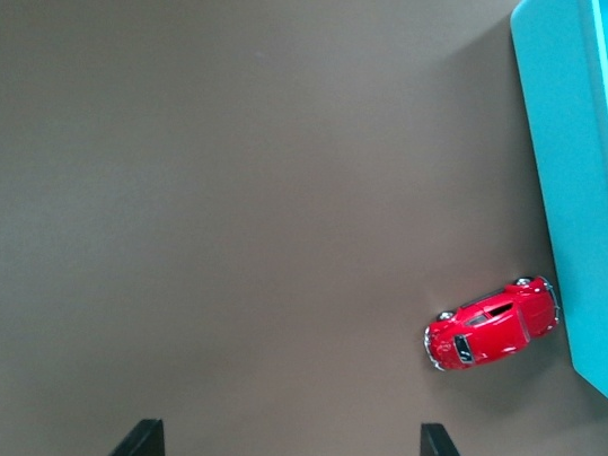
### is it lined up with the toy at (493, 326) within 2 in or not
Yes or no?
no

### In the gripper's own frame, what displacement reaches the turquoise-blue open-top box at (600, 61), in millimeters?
right 134 mm / up 149 mm / forward 45 mm

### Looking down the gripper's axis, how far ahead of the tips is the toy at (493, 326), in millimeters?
110 mm

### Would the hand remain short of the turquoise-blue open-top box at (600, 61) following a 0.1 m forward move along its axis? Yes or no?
no

